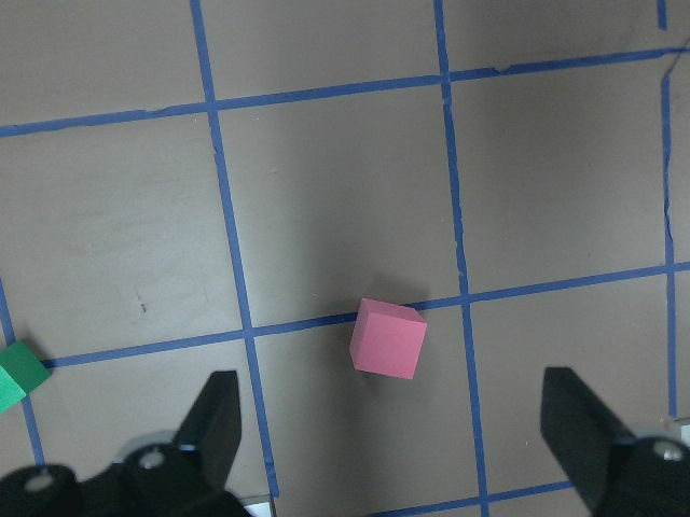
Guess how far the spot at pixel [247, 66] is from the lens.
The spot at pixel [247, 66] has a depth from the camera of 49.4 cm.

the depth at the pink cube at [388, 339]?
The camera sees the pink cube at [388, 339] at a depth of 48.6 cm.

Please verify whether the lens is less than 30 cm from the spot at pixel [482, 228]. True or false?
false

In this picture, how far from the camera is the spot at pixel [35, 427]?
The range from the camera to the spot at pixel [35, 427] is 52.3 cm.

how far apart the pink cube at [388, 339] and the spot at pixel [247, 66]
Going straight from the pink cube at [388, 339] to the spot at pixel [247, 66] covers 30.0 cm.

